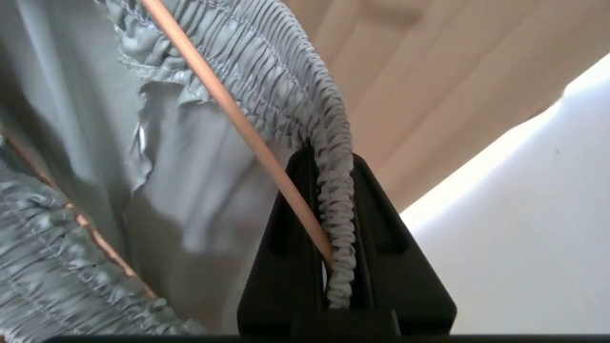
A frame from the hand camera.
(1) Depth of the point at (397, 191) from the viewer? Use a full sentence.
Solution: The point at (397, 191) appears at a camera distance of 0.983 m.
